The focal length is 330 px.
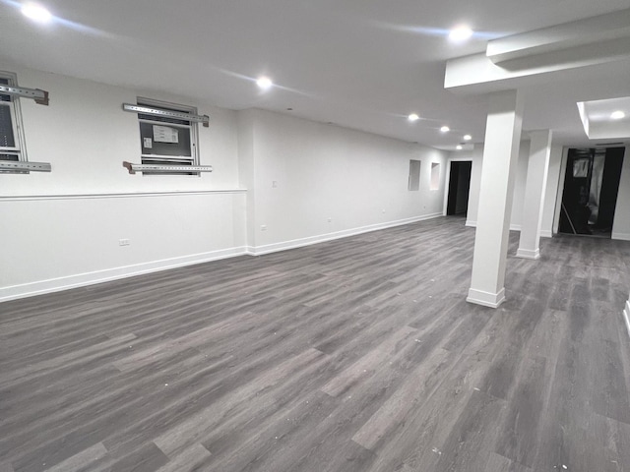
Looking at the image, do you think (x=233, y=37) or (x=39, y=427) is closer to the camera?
(x=39, y=427)

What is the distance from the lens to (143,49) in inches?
120

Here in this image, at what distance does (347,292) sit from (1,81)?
4.54 metres

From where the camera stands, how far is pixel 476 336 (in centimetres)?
294

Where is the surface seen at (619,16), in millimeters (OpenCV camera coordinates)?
(2105, -1520, 2246)

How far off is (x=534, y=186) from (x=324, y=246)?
410 centimetres

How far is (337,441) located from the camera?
1729 mm

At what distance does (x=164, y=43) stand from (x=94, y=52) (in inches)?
32.5

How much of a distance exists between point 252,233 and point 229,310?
2578 mm

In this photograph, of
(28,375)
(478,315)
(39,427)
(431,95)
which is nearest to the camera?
(39,427)

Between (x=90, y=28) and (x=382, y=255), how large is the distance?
5039 millimetres

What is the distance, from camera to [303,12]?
7.67 feet

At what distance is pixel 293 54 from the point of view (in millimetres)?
3117

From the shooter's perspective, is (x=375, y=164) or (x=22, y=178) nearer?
(x=22, y=178)

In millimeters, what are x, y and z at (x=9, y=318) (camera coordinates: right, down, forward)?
(-2968, 798, 3156)

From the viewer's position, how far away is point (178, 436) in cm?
175

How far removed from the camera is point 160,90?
4531 mm

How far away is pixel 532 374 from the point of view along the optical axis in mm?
2379

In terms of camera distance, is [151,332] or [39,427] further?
[151,332]

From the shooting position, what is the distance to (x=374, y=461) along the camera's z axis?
1609 mm

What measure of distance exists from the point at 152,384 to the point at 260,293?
182cm

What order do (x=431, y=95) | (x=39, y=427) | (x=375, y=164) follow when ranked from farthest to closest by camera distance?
(x=375, y=164) → (x=431, y=95) → (x=39, y=427)

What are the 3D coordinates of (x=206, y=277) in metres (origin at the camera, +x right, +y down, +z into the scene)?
(-1.51, 0.58, 4.52)
